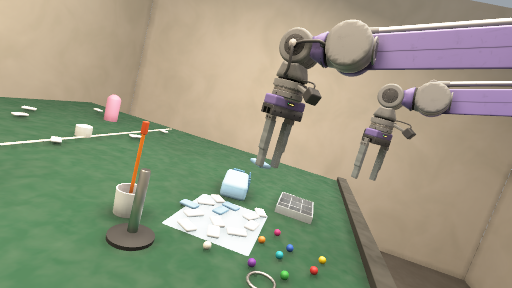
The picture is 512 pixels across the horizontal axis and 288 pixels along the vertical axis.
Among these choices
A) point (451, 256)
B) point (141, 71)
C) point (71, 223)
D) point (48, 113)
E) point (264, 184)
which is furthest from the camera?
point (141, 71)

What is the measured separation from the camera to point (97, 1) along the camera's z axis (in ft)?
7.477

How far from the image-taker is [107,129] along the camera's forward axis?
53.53 inches

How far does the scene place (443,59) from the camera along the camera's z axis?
1.529ft

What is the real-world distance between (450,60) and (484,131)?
2.541 m

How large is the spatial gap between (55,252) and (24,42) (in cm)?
198.7

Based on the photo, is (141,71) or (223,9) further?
(141,71)

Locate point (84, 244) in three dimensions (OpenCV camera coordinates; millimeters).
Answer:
(-307, 180, 509)

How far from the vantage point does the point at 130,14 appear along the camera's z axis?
8.752 ft

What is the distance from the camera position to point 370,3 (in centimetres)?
250.1

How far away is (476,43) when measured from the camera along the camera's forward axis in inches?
17.59

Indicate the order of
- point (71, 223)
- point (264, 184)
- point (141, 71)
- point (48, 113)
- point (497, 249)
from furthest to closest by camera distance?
1. point (141, 71)
2. point (497, 249)
3. point (48, 113)
4. point (264, 184)
5. point (71, 223)

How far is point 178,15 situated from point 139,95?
3.029 feet

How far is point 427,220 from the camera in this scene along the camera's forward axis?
2.577 metres

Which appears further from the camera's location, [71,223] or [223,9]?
[223,9]

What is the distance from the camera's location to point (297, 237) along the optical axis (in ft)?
2.555

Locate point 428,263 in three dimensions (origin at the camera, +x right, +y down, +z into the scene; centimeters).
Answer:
(158.2, 109.6, 261.0)

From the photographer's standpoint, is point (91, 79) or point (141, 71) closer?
point (91, 79)

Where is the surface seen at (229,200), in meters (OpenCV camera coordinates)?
(-0.084, 0.180, 0.906)

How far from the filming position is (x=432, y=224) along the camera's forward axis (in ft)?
8.436

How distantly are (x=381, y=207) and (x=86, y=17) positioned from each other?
2982 mm

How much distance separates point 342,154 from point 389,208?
0.655 metres

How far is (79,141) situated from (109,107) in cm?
51.7
